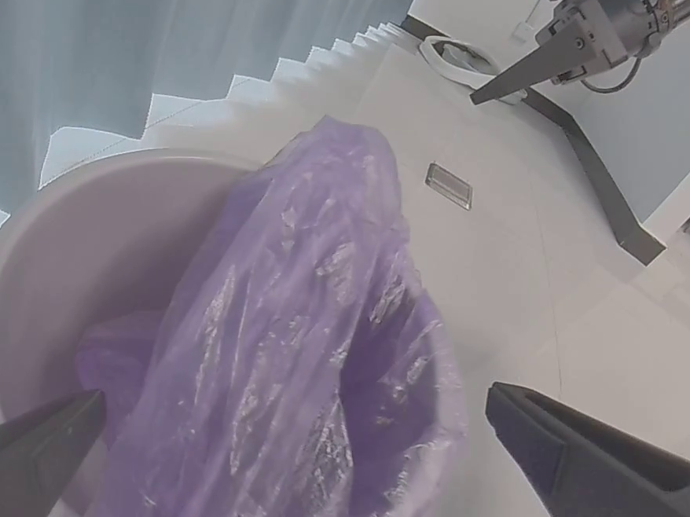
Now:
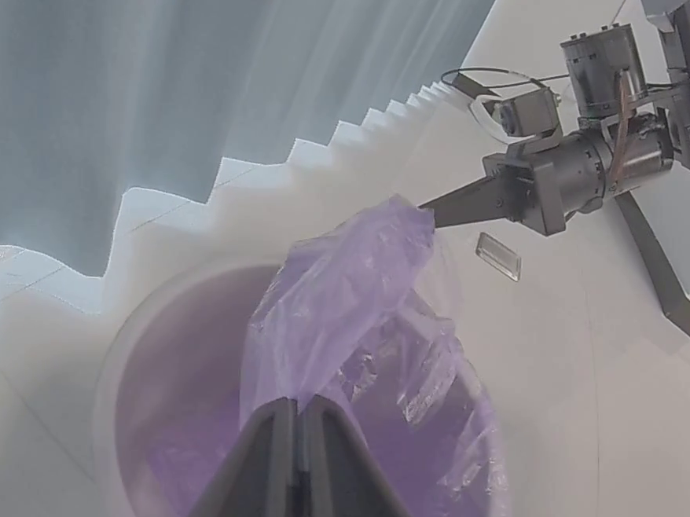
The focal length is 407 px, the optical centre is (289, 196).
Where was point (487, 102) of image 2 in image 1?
[437, 41]
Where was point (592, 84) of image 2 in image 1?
moved
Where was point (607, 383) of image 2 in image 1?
[564, 307]
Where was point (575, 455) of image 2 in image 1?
[535, 377]
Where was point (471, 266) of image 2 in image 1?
[420, 193]
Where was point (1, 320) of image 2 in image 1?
out of view
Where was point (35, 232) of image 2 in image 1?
out of view
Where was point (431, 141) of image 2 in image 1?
[379, 79]
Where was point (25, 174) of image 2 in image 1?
out of view
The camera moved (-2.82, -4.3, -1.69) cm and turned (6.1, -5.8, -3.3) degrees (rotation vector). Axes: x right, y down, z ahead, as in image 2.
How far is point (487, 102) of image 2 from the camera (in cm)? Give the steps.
Same point in image 1: (437, 41)
Lens distortion: too large to triangulate
Depth by eye ~ 185.0 cm
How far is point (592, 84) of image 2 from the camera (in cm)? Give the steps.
Same point in image 1: it moved, so can't triangulate
Depth by eye ~ 25.0 cm
